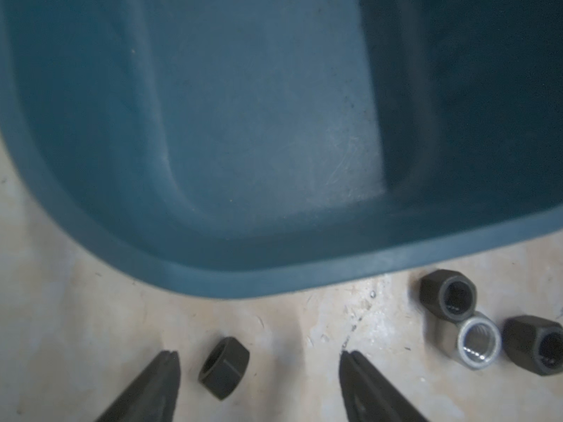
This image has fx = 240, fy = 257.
the small black nut located at (447, 289) L/R of the fingertips: right
sideways offset of the silver nut located at (470, 340) from fingertips: right 0.109 m
jaw tips to the silver nut located at (470, 340) forward along the gripper's axis: 0.018 m
